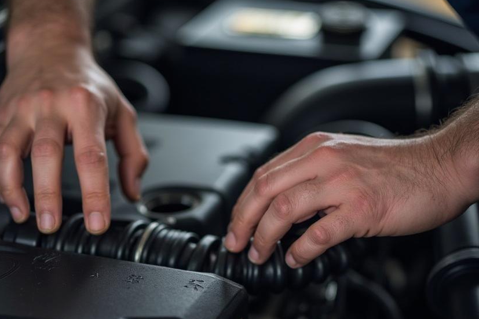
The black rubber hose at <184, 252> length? 28.0 cm
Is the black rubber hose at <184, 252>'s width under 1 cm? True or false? false
